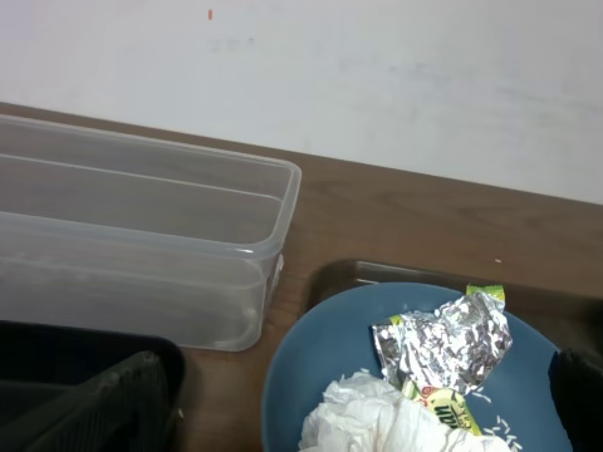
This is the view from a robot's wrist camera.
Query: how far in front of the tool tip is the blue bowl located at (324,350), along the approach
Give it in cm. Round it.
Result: 14 centimeters
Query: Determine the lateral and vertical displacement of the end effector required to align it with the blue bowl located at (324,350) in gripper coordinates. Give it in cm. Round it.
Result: left 2 centimeters / down 12 centimeters
